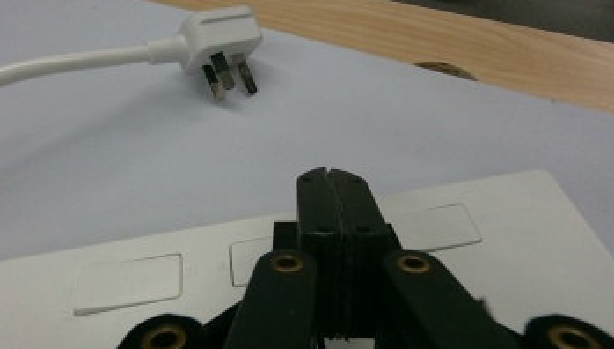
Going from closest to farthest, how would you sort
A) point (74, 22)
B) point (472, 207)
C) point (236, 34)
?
1. point (472, 207)
2. point (236, 34)
3. point (74, 22)

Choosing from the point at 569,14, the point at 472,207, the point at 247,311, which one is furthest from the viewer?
the point at 569,14

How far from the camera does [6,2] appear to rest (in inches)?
10.30

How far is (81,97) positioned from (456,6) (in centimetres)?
153.6

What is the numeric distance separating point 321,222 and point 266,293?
0.075 feet

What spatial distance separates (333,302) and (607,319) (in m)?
0.07

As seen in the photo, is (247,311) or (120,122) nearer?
(247,311)

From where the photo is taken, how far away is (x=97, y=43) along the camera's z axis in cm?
22.6

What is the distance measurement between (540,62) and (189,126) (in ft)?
0.69

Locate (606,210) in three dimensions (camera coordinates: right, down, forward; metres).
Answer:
(0.113, 0.014, 0.147)

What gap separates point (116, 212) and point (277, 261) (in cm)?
10.5

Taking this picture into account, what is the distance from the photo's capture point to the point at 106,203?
0.15 m

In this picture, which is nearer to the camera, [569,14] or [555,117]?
[555,117]

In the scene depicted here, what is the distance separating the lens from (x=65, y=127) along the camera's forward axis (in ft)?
0.59

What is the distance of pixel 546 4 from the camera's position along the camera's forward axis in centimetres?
144.3

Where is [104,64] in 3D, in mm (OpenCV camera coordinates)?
(-84, -46, 156)

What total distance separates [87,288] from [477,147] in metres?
0.16

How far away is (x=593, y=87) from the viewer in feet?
0.72

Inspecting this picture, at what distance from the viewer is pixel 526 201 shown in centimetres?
12.1

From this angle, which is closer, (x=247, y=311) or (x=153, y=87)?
(x=247, y=311)

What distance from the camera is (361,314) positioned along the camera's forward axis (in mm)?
79

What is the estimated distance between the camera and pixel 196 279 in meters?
0.11

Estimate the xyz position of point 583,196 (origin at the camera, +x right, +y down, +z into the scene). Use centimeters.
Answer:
(10.7, 0.9, 15.1)
